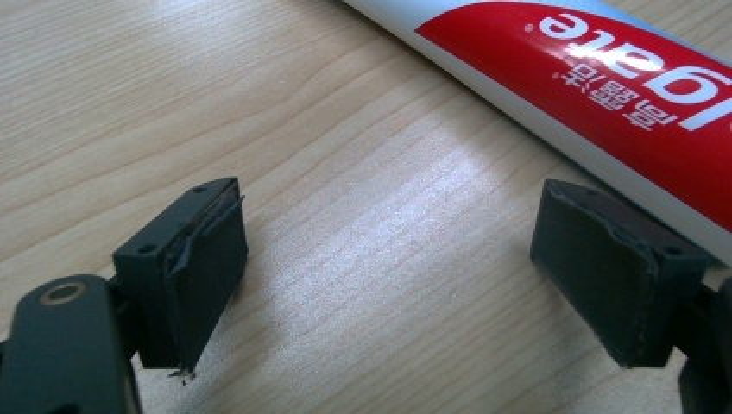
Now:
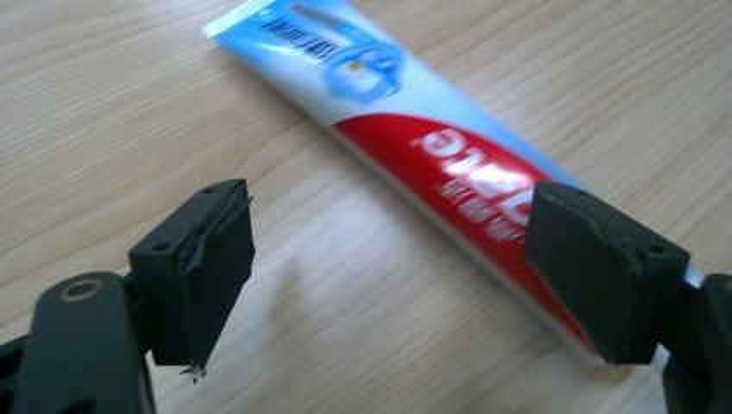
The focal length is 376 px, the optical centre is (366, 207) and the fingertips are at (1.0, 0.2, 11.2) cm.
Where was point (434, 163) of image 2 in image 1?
[555, 47]
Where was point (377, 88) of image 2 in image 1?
out of view
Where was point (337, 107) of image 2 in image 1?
[421, 6]
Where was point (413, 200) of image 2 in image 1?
[515, 109]
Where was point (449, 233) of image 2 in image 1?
[560, 143]
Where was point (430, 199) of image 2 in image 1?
[545, 97]
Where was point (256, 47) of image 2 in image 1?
out of view
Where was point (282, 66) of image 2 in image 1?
out of view
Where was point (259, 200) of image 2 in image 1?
[320, 124]
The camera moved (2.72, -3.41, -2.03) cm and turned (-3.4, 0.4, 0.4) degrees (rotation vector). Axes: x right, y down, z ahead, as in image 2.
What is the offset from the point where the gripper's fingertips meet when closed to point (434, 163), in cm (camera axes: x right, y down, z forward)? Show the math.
In image 1: (555, 47)
Lens distortion: small
Without the rotation = (555, 47) rotated by (3.4, -0.4, -0.4) degrees = (556, 19)
Shift in y = 19 - 163 = -144 px
Pixels from centre = 19 - 207 = -188 px
Depth = (focal length × move down - pixels from centre × move ahead) / shift = (376 × (-3.41) - (-188) × (-2.03)) / (-144) = (-1282.16 - 381.64) / (-144) = -1663.8 / (-144) = 11.6 cm
Right of the camera = (x - centre x) × depth / focal length = (434 - 366) × 11.6 / 376 = 2.1 cm
Down from the camera = (y - centre y) × depth / focal length = (163 - 207) × 11.6 / 376 = -1.4 cm
From the fingertips = (right, down, depth) - fingertips = (2.1, -1.4, 11.6) - (1.0, 0.2, 11.2) = (1.1, -1.6, 0.4) cm
Would closing now pinch that exact spot? maybe
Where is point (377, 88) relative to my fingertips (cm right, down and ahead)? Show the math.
In image 1: out of view, so can't triangulate
Depth by eye ≈ 12.6 cm
Right of the camera = (x - centre x) × depth / focal length = (377 - 366) × 12.6 / 376 = 0.4 cm
Down from the camera = (y - centre y) × depth / focal length = (88 - 207) × 12.6 / 376 = -4.0 cm
From the fingertips = (right, down, depth) - fingertips = (0.4, -4.0, 12.6) - (1.0, 0.2, 11.2) = (-0.6, -4.2, 1.4) cm
Would closing now pinch that exact spot? no
